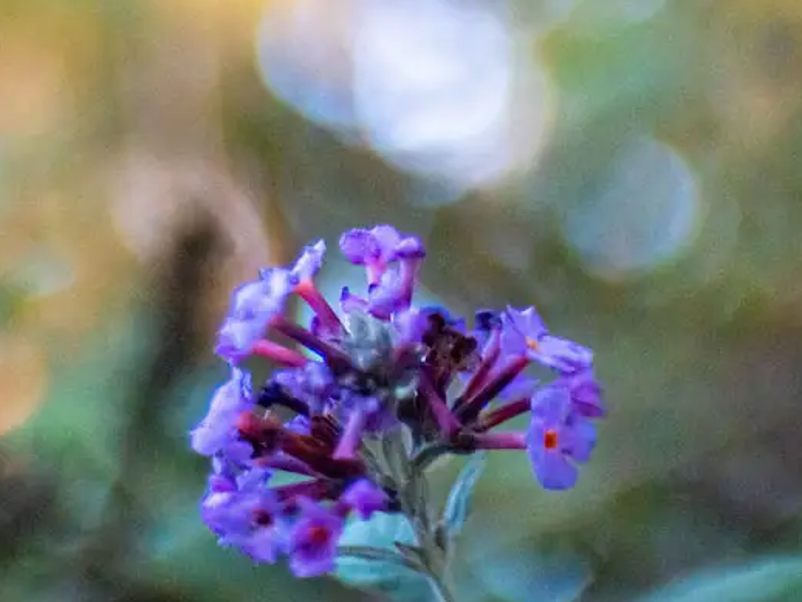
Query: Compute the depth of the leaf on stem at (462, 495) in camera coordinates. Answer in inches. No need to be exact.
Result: approximately 5 in
